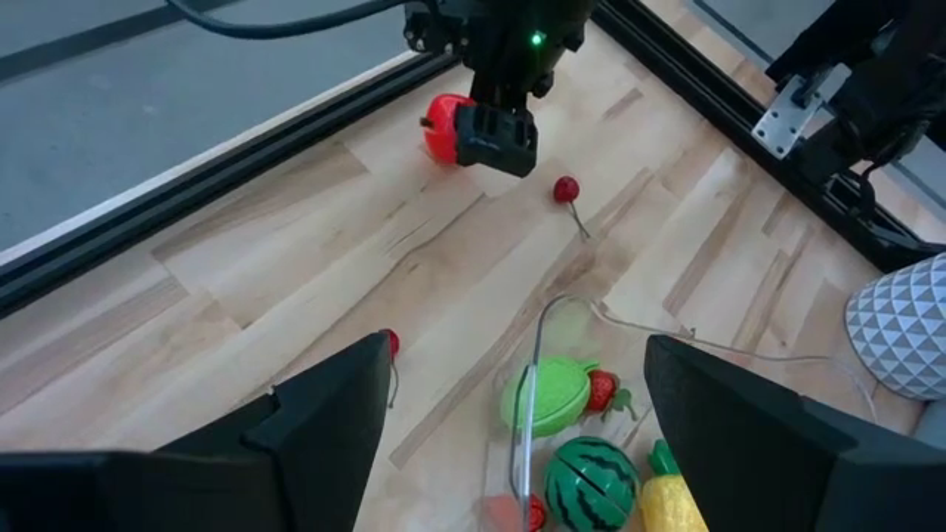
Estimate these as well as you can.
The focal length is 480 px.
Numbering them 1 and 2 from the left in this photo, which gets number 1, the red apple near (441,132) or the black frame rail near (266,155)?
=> the black frame rail
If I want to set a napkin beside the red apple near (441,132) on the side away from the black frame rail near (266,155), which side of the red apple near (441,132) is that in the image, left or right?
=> right
